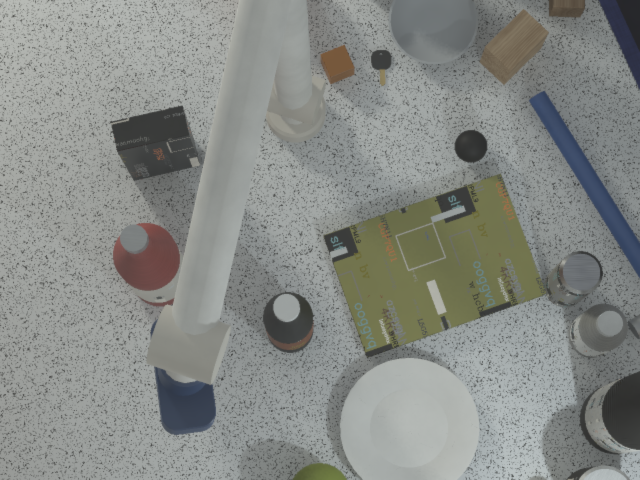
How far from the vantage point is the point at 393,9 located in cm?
203.7

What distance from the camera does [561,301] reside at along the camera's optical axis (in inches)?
76.76

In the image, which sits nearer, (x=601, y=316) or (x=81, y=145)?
(x=601, y=316)

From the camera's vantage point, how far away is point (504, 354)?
1.983 meters

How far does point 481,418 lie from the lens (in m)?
1.970

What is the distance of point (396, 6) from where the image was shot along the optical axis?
2041 millimetres

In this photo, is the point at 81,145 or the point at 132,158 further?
the point at 81,145

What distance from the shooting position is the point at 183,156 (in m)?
1.954

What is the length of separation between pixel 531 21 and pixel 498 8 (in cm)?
8.7

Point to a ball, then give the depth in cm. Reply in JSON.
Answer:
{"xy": [471, 146], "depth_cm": 198.6}

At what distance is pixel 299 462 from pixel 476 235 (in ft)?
1.209

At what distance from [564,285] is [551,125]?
24.9 centimetres

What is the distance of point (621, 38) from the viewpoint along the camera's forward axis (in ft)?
9.073

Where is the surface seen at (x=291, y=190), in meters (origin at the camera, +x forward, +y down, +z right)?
(2.020, -0.065, -0.037)

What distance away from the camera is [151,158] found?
6.317ft

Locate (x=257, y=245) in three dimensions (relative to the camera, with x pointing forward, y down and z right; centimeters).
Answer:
(200.7, 0.7, -8.1)

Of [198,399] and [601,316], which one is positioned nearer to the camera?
[198,399]

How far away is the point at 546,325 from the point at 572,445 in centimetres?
15.6
